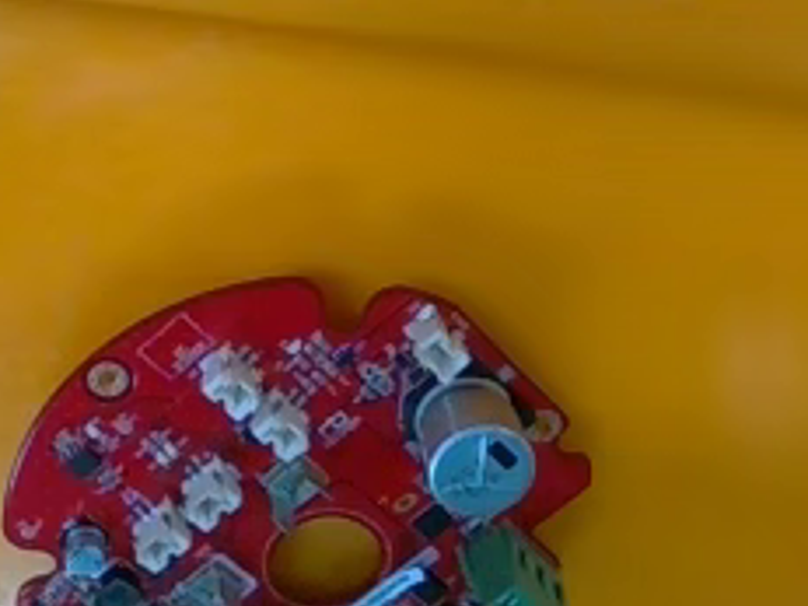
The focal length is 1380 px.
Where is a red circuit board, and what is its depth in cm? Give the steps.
Location: (134, 425)
Edges: (9, 490), (536, 523)
Apparent size = sqrt((536 - 9)**2 + (523 - 490)**2) = 528 px
True size ~ 8.7 cm
Depth = focal length * true size / apparent size = 1380 * 8.7 / 528 = 22.7 cm
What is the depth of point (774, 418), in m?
0.226
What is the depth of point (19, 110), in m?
0.213
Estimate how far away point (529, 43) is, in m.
0.146
